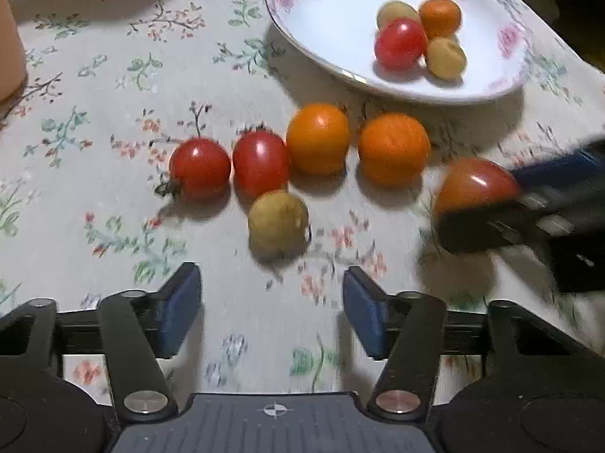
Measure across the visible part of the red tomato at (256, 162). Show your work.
True span ~ 2.6 cm
Edges: (234, 165), (289, 160)
Apparent span = sqrt((289 - 234)**2 + (165 - 160)**2) = 55 px
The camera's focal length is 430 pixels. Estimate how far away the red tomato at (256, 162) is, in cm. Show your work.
Depth = focal length * true span / apparent span = 430 * 2.6 / 55 = 20.3 cm
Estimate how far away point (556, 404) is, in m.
0.05
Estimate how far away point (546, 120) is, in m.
0.25
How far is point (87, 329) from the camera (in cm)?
8.7
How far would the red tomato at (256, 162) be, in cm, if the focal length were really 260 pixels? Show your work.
Depth = focal length * true span / apparent span = 260 * 2.6 / 55 = 12.3 cm
